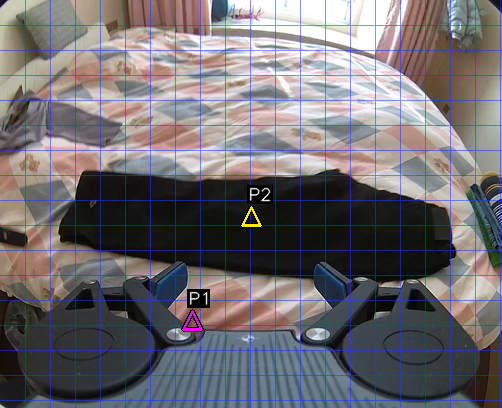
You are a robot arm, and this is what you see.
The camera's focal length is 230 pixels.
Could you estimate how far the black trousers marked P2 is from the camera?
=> I'd say 16.1 inches.
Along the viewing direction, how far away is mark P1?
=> About 12.6 inches.
